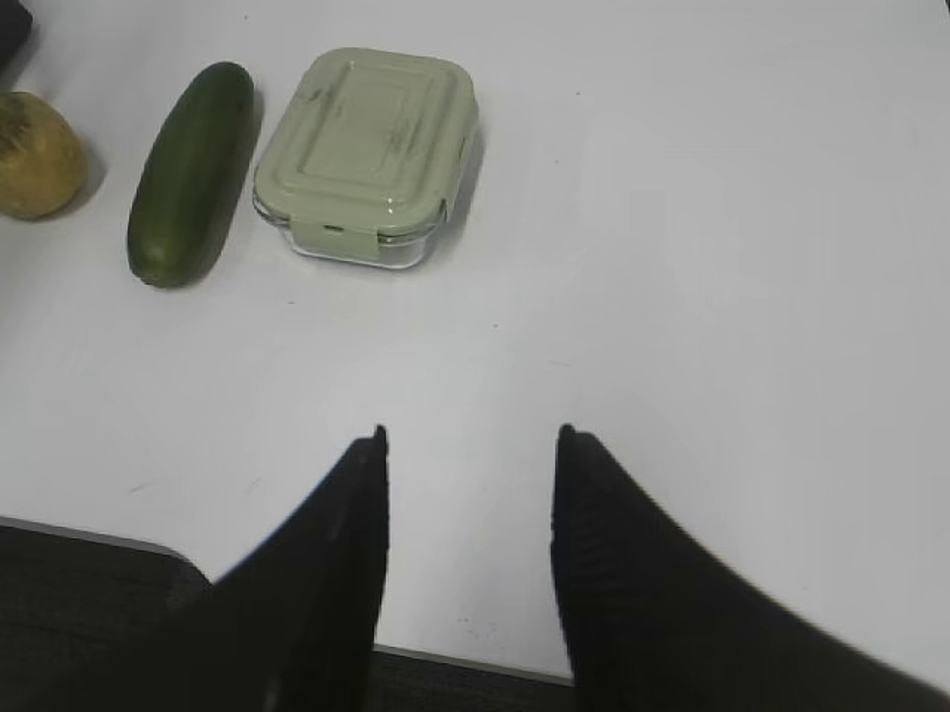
How about the lunch box, does it exceed 60 millimeters across? Answer: yes
how wide would u say the cucumber is
Report lengths in millimeters. Number only. Answer: 58
Estimate depth: the pear. Report lengths in millimeters. Number only. Answer: 403
